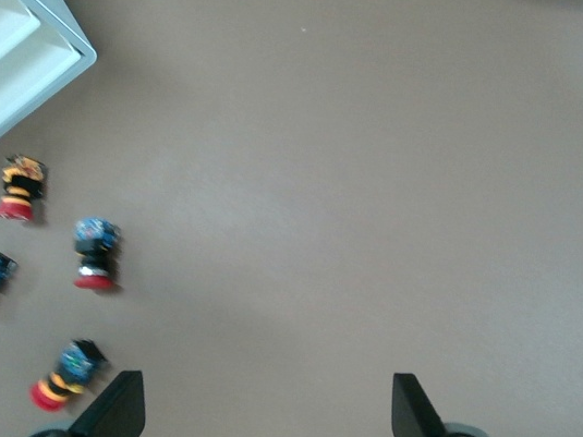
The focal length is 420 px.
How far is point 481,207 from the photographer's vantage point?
16.05 inches

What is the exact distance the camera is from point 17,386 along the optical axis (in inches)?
18.97

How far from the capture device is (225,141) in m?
0.488

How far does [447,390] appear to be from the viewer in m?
0.379

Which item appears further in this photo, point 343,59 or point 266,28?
point 266,28

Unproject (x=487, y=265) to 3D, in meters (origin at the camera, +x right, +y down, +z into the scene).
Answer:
(0.185, 0.044, 0.395)

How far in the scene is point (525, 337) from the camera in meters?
0.374

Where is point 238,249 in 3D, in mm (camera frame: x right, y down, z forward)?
(-58, 33, 456)

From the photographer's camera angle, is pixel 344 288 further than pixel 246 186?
No

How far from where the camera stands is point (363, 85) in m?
0.463

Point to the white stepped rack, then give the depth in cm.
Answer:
[2,52], 49.3 cm

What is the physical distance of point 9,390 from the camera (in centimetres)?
48.4

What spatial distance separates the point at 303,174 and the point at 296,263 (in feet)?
0.313

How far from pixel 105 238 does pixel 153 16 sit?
29.3 cm

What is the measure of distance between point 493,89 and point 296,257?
262mm

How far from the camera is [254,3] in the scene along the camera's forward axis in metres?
0.519

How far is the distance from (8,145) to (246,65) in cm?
34.0

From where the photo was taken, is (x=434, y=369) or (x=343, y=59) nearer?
(x=434, y=369)
